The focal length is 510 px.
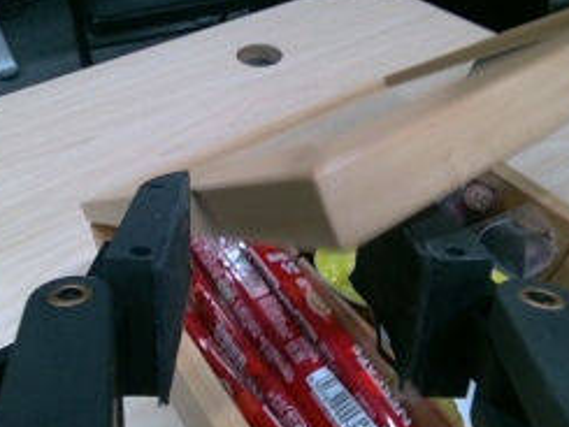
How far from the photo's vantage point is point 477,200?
0.309 metres

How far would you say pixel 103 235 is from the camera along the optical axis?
0.266 meters

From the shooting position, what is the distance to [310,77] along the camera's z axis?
0.513 metres

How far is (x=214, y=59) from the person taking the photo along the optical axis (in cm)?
53.3

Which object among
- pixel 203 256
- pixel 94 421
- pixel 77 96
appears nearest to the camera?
pixel 94 421

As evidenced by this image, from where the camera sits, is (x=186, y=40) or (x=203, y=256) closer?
(x=203, y=256)

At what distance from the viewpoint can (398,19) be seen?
2.013ft

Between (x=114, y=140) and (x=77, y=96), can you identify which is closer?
(x=114, y=140)

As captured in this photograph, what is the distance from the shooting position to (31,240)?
0.346 metres

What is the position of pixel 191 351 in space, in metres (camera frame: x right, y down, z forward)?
(-0.041, 0.060, 0.219)

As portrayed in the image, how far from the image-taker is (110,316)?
0.215ft

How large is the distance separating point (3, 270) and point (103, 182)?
10.2 cm

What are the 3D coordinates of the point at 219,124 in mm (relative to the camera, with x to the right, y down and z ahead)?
(-60, -81, 452)

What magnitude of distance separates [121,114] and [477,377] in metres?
0.432

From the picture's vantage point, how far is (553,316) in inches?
2.75

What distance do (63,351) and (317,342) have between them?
7.19 inches

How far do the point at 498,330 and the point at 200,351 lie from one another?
0.179m

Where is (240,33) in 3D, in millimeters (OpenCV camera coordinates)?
(-52, -209, 573)

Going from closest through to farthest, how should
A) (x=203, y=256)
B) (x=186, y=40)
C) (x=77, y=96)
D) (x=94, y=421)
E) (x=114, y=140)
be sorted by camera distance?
(x=94, y=421)
(x=203, y=256)
(x=114, y=140)
(x=77, y=96)
(x=186, y=40)

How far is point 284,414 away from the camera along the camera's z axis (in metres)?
0.211

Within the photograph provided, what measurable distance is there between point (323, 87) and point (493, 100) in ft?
1.393

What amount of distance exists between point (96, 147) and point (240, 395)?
0.283 m

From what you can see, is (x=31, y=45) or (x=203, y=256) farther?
(x=31, y=45)
